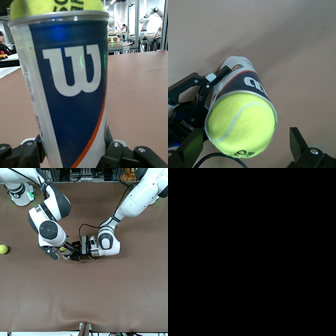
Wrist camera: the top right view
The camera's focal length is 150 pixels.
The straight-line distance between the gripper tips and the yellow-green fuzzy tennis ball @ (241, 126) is 0.030 metres.
